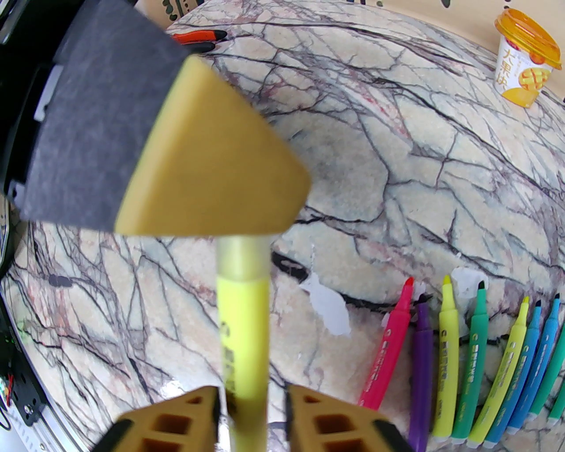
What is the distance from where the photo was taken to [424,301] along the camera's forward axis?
18.0cm

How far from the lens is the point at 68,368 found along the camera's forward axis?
0.229 m

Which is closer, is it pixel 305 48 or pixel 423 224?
pixel 423 224

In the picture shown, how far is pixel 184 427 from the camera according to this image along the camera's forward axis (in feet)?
0.209

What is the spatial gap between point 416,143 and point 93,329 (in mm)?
347

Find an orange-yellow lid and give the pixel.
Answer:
[529,36]

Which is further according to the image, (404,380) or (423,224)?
(423,224)

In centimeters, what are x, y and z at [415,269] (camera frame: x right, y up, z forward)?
(11.8, -3.0, 19.2)

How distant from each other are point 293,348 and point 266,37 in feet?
1.269

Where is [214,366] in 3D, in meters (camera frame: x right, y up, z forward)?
(-0.030, -0.102, 0.202)

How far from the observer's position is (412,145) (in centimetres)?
23.1

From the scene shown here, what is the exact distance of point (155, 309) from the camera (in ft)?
0.762

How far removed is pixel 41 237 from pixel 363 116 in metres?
0.408

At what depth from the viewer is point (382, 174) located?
0.228 meters

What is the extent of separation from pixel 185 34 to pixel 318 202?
14.46 inches

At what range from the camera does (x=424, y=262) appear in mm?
192

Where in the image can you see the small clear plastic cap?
(242, 258)

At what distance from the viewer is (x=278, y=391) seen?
0.184m

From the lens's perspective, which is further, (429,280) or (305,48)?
(305,48)
